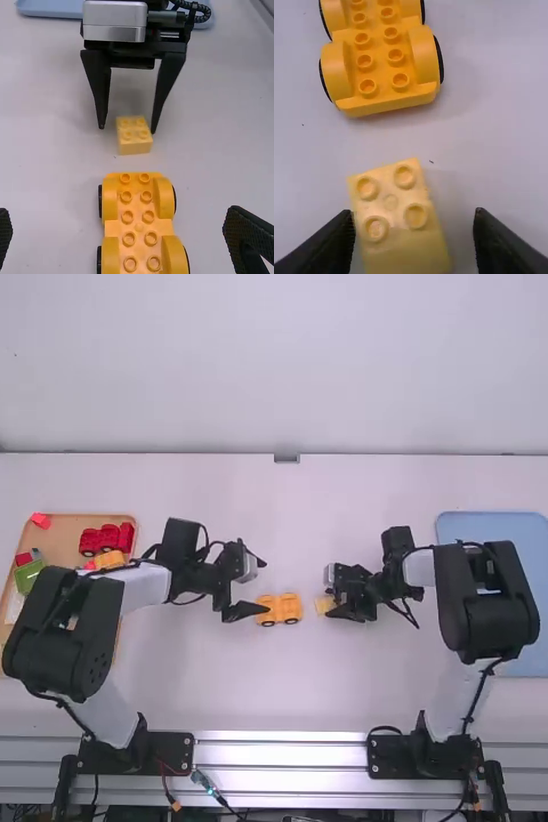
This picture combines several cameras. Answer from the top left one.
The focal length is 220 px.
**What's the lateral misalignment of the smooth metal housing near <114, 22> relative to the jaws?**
Left by 0.2 cm

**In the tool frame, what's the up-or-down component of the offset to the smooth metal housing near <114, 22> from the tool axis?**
Up by 7.8 cm

